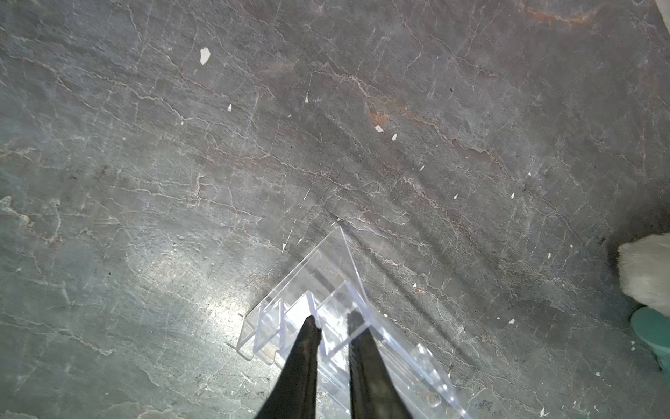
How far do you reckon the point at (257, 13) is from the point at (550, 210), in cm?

A straight line from the point at (257, 13) to the point at (550, 210) would be 29.3 cm long.

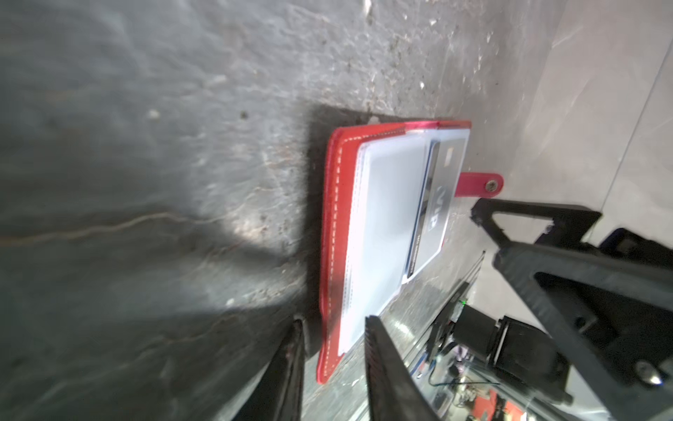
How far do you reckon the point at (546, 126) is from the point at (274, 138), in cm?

A straight line from the point at (546, 126) to the point at (274, 138) would be 74.0 cm long.

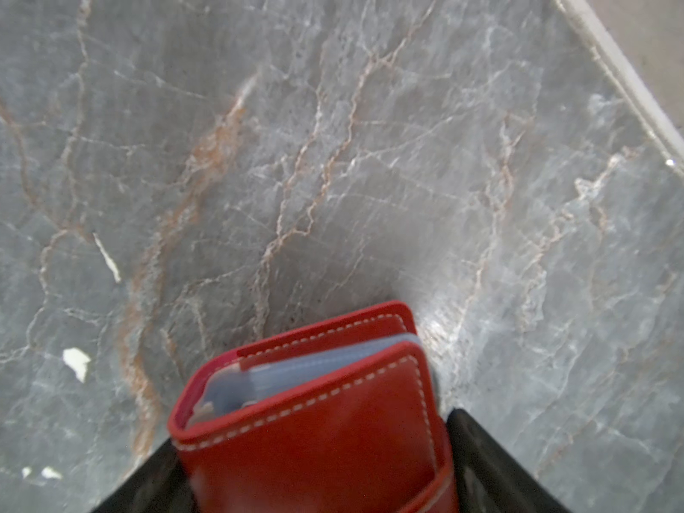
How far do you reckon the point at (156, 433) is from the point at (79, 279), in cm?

A straight line from the point at (156, 433) to the point at (79, 279) would be 5.4 cm long.

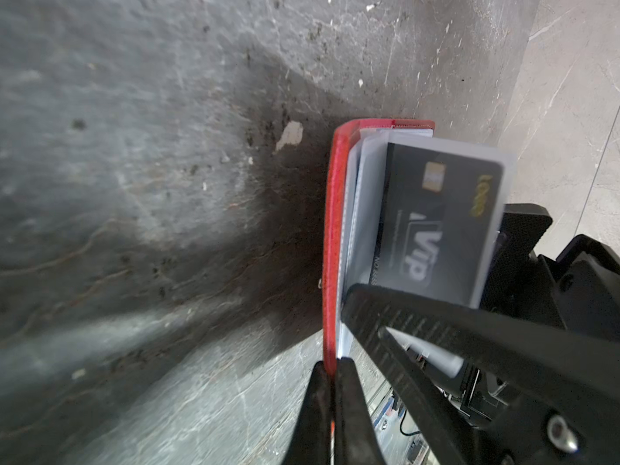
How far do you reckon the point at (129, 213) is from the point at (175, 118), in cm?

A straight line from the point at (129, 213) to the point at (175, 118) would be 2.2 cm long.

